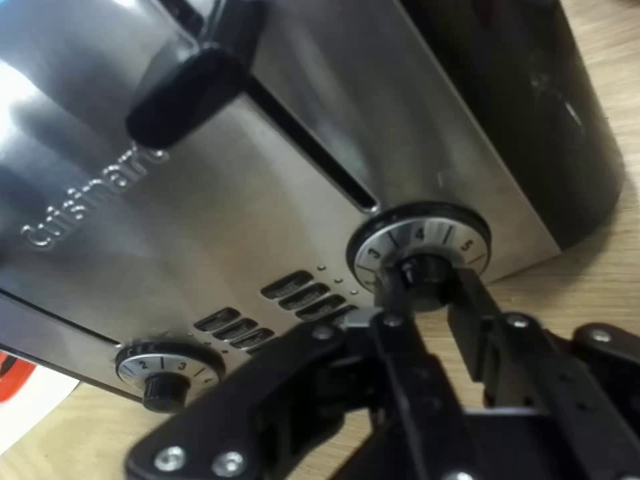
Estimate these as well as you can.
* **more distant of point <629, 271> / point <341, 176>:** point <629, 271>
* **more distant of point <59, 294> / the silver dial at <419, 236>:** point <59, 294>
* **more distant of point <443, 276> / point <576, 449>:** point <443, 276>
